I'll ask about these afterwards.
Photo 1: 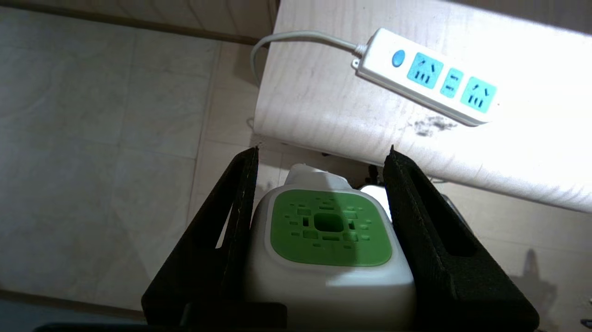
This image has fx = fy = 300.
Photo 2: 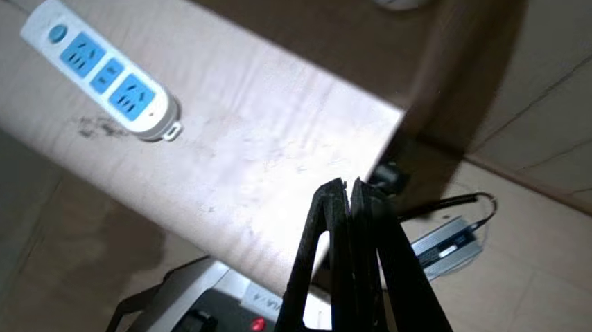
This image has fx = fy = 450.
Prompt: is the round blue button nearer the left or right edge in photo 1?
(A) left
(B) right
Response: B

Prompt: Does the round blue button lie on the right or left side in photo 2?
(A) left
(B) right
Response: A

